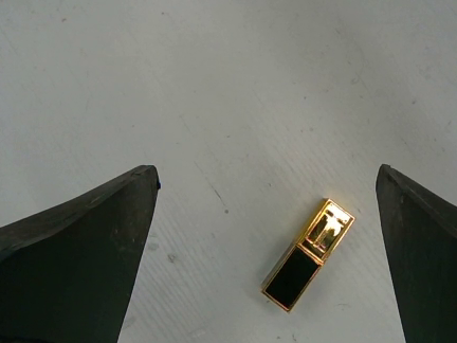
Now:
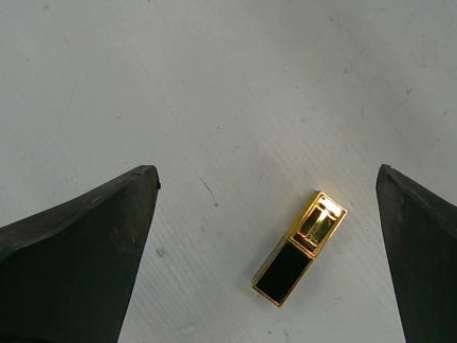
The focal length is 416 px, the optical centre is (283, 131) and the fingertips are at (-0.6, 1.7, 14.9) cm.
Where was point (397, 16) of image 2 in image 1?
[402, 29]
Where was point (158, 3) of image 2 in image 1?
[171, 16]
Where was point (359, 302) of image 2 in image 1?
[366, 308]
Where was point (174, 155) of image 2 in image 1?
[185, 162]
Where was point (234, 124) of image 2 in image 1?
[244, 133]
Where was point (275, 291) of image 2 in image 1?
[284, 296]
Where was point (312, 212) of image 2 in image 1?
[320, 219]
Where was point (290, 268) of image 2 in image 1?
[299, 273]
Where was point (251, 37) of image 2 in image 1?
[260, 49]
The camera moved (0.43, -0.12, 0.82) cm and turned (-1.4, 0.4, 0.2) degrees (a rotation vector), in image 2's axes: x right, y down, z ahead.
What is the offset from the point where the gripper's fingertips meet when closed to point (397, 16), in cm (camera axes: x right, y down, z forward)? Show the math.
Same point in image 1: (402, 29)
Lens distortion: small
Without the rotation = (402, 29) rotated by (1.4, -0.4, -0.2) degrees = (399, 18)
Parallax in x = 399 − 397 = 2 px, too small to triangulate
Depth ≈ 30.8 cm
Right of the camera = (x − centre x) × depth / focal length = (397 − 283) × 30.8 / 416 = 8.4 cm
Down from the camera = (y − centre y) × depth / focal length = (16 − 131) × 30.8 / 416 = -8.5 cm
Offset = (right, down, depth) − fingertips = (8.4, -8.5, 30.8) − (-0.6, 1.7, 14.9) = (9.0, -10.2, 15.9) cm
Between the fingers? no
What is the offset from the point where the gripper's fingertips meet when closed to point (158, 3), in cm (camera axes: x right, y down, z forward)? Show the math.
Same point in image 1: (171, 16)
Lens distortion: small
Without the rotation = (171, 16) rotated by (1.4, -0.4, -0.2) degrees = (167, 5)
Parallax in x = 167 − 158 = 9 px, too small to triangulate
Depth ≈ 29.7 cm
Right of the camera = (x − centre x) × depth / focal length = (158 − 283) × 29.7 / 416 = -8.9 cm
Down from the camera = (y − centre y) × depth / focal length = (3 − 131) × 29.7 / 416 = -9.1 cm
Offset = (right, down, depth) − fingertips = (-8.9, -9.1, 29.7) − (-0.6, 1.7, 14.9) = (-8.3, -10.8, 14.8) cm
Between the fingers? no
